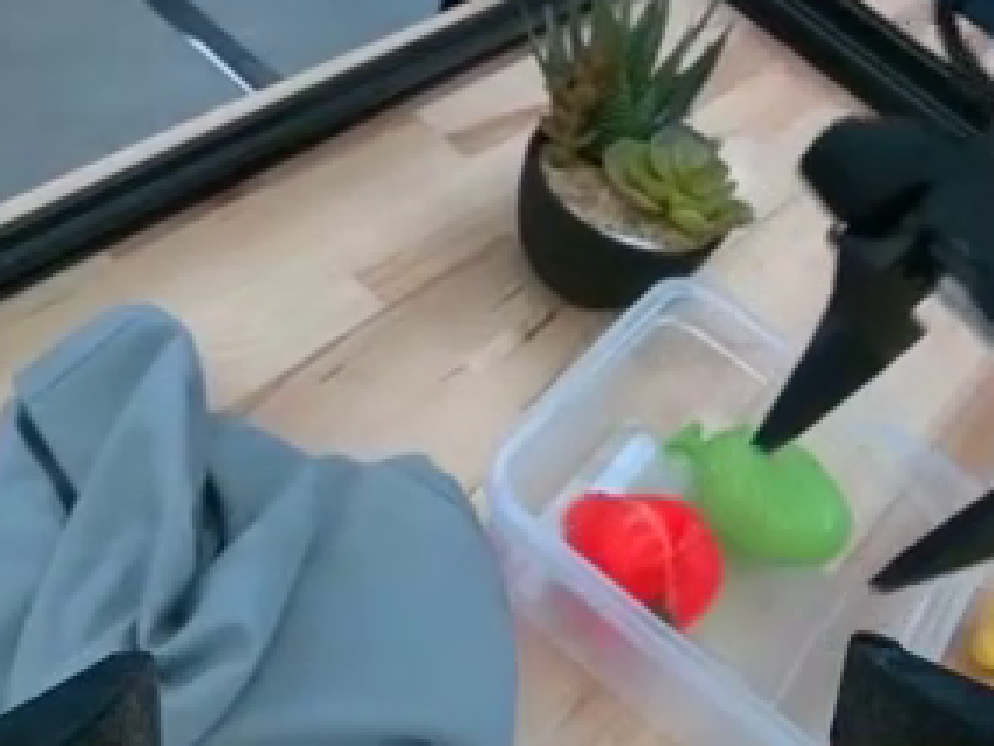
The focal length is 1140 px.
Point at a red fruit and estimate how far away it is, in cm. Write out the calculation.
Pixel: (642, 537)
Opposite edges: (588, 495), (716, 592)
Size in pixels = sqrt((716 - 588)^2 + (592 - 495)^2) = 161 px
Actual size ≈ 6.0 cm
Depth = focal length * actual size / size in pixels = 1140 * 6.0 / 161 = 42.5 cm
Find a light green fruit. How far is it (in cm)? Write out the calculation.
Pixel: (768, 499)
Opposite edges: (719, 432), (815, 561)
Size in pixels = sqrt((815 - 719)^2 + (561 - 432)^2) = 161 px
Actual size ≈ 6.6 cm
Depth = focal length * actual size / size in pixels = 1140 * 6.6 / 161 = 46.7 cm
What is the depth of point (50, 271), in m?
0.478
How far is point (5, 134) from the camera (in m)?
1.706
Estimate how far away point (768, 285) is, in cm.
61.3
